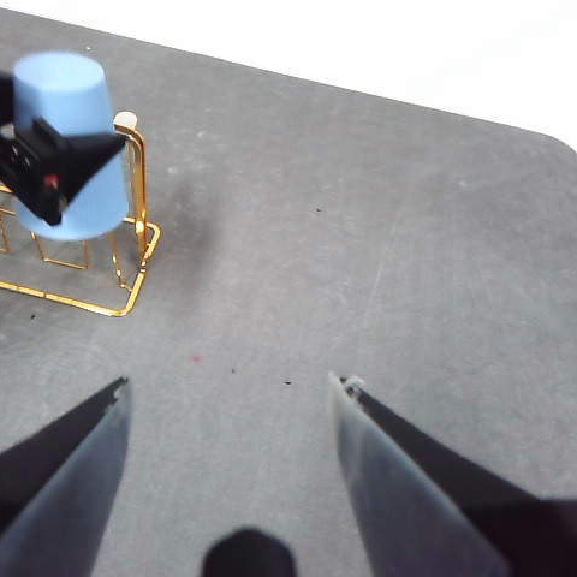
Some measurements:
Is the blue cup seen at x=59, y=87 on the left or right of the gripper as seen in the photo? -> left
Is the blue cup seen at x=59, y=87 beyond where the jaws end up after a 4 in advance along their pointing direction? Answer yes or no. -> yes
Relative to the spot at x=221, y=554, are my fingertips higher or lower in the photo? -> higher
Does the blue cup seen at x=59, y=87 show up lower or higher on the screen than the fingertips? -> higher
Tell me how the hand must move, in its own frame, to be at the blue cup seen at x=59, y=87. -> left 4.4 in, up 2.6 in, forward 9.5 in
